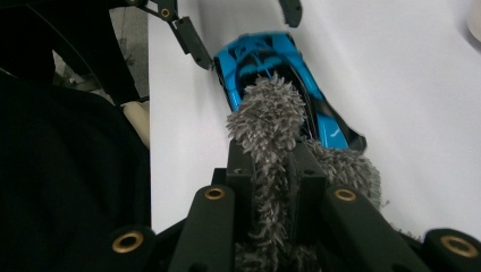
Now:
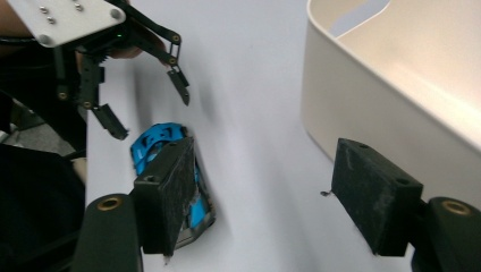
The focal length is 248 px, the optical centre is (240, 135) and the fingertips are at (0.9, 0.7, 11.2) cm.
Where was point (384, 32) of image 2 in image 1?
out of view
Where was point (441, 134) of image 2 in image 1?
out of view
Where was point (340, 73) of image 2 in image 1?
out of view
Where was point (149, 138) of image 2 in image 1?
[238, 49]
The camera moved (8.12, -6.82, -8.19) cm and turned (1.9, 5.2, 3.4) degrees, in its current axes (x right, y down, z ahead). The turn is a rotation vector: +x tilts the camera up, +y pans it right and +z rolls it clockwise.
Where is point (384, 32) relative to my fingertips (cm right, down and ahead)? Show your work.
Same point in image 1: out of view, so can't triangulate
Depth ≈ 27.6 cm
Right of the camera ≈ 16.2 cm
Down from the camera ≈ -11.7 cm
Offset = (right, down, depth) − fingertips = (16.2, -11.7, 27.6) − (0.9, 0.7, 11.2) = (15.3, -12.4, 16.4) cm
Between the fingers? no
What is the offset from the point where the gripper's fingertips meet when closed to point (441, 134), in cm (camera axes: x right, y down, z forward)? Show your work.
Same point in image 1: out of view, so can't triangulate
Depth ≈ 12.5 cm
Right of the camera ≈ 10.3 cm
Down from the camera ≈ -0.1 cm
Offset = (right, down, depth) − fingertips = (10.3, -0.1, 12.5) − (0.9, 0.7, 11.2) = (9.4, -0.8, 1.3) cm
Between the fingers? no
